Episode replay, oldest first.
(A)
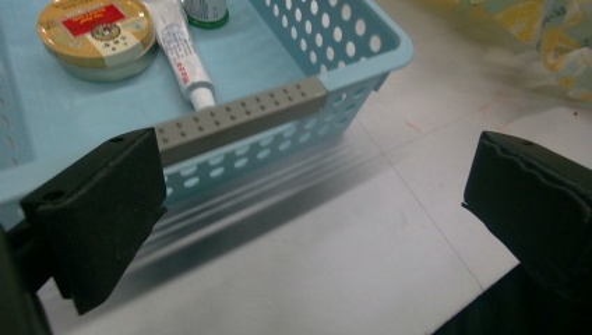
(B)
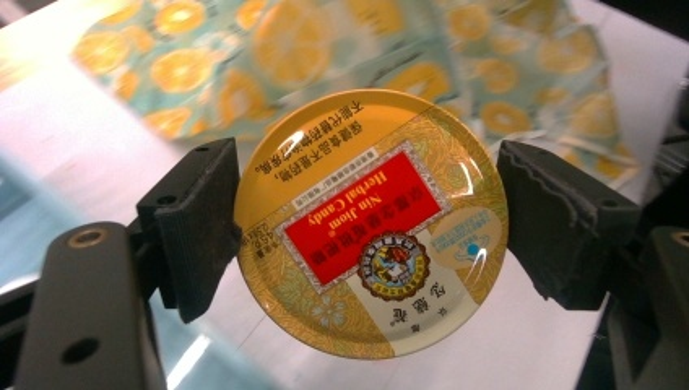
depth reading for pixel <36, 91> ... 31 cm
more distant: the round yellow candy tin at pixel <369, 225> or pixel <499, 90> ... pixel <499, 90>
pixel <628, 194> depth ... 33 cm
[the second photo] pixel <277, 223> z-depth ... 10 cm
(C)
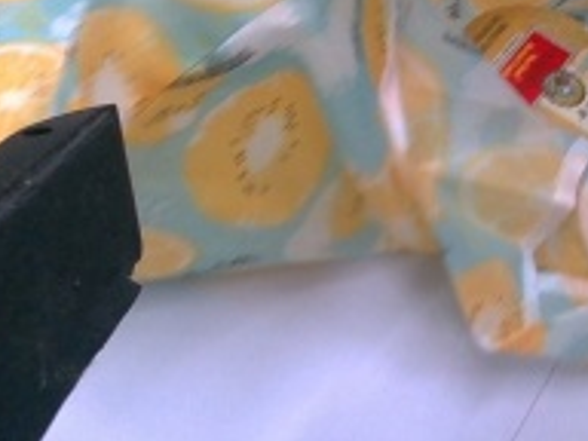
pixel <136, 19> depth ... 19 cm
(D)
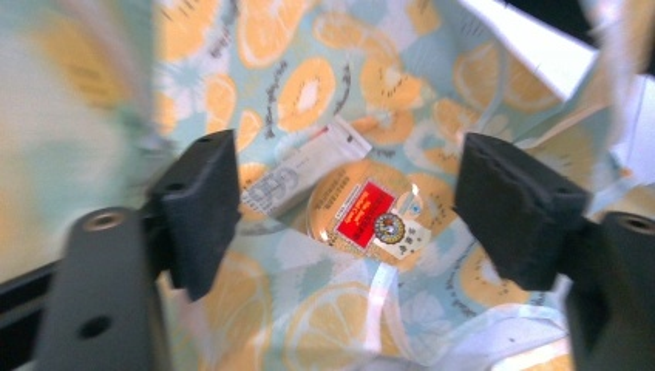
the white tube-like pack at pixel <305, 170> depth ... 21 cm
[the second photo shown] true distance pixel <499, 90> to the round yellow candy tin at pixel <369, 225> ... 31 cm
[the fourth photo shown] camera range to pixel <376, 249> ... 19 cm
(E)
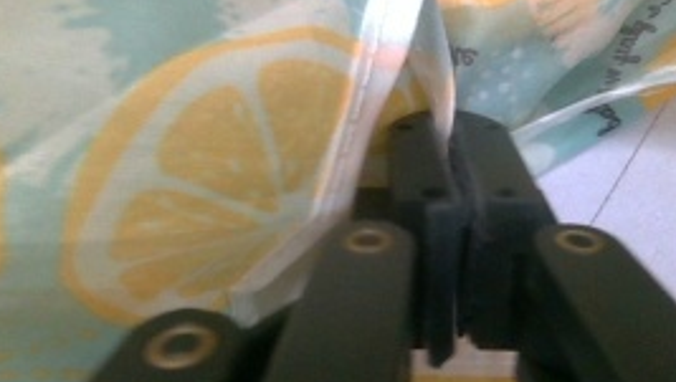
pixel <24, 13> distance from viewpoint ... 11 cm
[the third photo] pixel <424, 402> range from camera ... 22 cm
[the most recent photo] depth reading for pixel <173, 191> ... 10 cm
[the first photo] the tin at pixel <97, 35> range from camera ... 20 cm
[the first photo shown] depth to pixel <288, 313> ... 16 cm
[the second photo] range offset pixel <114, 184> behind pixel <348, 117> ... 18 cm
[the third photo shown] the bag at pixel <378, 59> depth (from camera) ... 20 cm
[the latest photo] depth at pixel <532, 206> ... 8 cm
